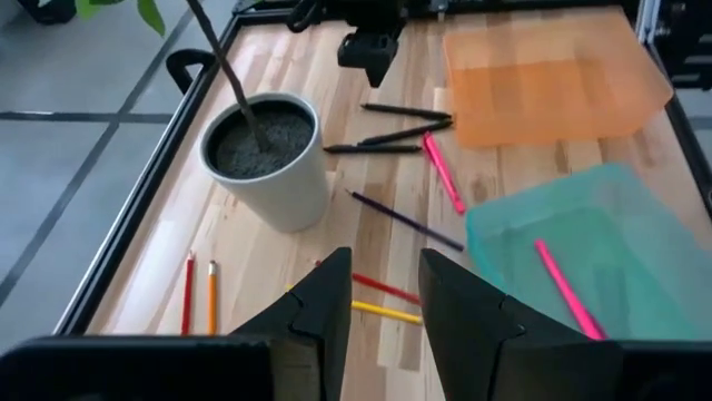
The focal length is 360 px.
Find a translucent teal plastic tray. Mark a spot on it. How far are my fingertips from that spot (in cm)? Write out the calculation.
Where the fingertips would meet: pixel (391, 266), depth ~ 11.0 cm
Translucent teal plastic tray: pixel (634, 262), depth ~ 39.4 cm
Forward = object depth - fingertip depth = 39.4 - 11.0 = 28.4 cm
Right of the fingertips ~ 29.5 cm
Down from the fingertips ~ 4.6 cm
Straight-line distance = sqrt(forward**2 + right**2 + down**2) = sqrt(28.4**2 + 29.5**2 + 4.6**2) = 41.2 cm
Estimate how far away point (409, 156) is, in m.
0.518
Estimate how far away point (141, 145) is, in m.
1.970
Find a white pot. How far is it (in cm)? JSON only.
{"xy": [285, 195], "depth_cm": 38.9}
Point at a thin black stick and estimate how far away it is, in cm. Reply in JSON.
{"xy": [224, 61], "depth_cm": 31.7}
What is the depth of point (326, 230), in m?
0.472
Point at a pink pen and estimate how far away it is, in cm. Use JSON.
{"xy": [428, 143], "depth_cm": 51.5}
